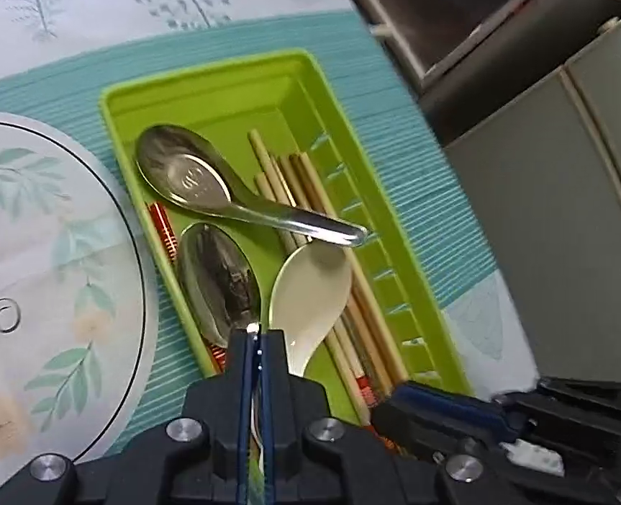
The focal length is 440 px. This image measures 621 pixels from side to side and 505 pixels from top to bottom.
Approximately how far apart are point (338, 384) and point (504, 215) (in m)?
0.51

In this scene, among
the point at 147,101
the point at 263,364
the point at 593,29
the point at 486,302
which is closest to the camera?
the point at 263,364

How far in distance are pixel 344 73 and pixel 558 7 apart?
382 mm

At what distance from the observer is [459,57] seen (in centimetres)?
58.0

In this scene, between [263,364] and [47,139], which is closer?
[263,364]

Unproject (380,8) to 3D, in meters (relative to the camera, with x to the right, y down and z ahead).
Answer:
(0.123, -0.392, 0.640)

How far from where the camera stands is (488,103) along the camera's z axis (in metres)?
0.63

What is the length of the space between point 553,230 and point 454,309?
0.39 metres

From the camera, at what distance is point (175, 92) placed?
0.20m

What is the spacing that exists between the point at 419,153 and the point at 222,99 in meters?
0.15

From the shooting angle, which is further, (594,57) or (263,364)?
(594,57)

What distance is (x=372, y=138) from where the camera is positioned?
0.29 m

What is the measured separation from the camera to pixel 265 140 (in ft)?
0.82

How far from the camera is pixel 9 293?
6.93 inches

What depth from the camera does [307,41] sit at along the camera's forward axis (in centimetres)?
29.0

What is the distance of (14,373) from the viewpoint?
169 millimetres

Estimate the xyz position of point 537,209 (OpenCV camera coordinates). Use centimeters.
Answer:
(33.0, -5.6, 58.1)

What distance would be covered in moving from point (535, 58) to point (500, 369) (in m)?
0.48

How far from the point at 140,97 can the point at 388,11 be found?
58.7cm

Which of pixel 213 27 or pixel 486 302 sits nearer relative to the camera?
pixel 213 27

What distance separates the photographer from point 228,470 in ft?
0.25

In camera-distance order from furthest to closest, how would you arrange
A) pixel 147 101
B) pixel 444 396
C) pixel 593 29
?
1. pixel 593 29
2. pixel 147 101
3. pixel 444 396

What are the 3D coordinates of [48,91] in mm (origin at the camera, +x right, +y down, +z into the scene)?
(-146, -90, 206)
